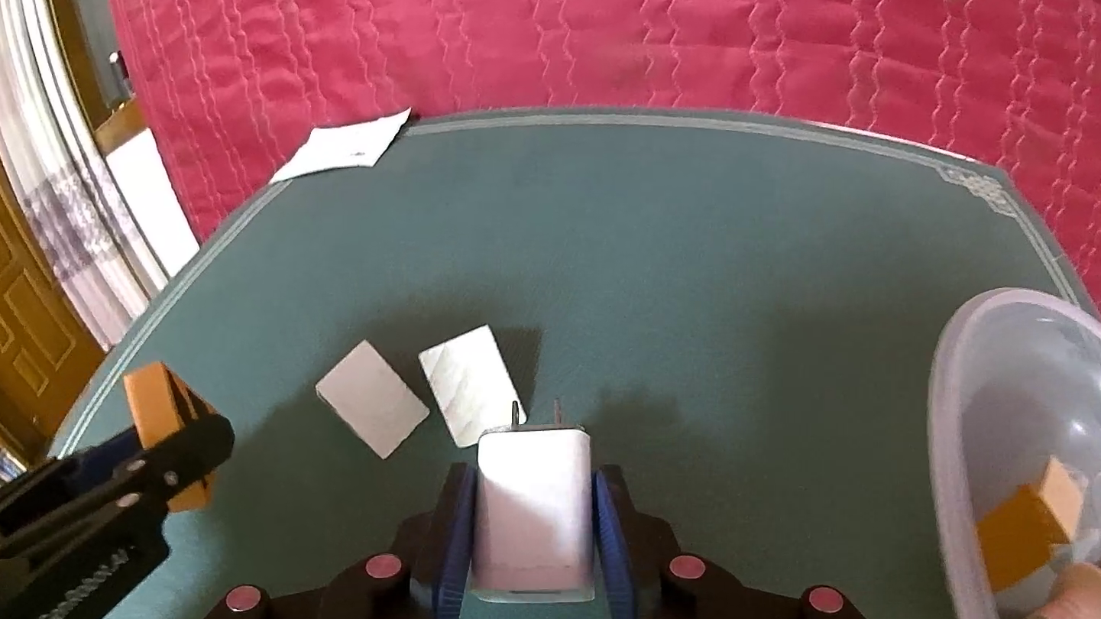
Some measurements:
**With x set to the orange block at 163,403's center column, would img[:, :x] contain the white block at 362,386's center?**
No.

**Is this statement true or false: the white block at 362,386 is not to the left of the orange block at 163,403?**
True.

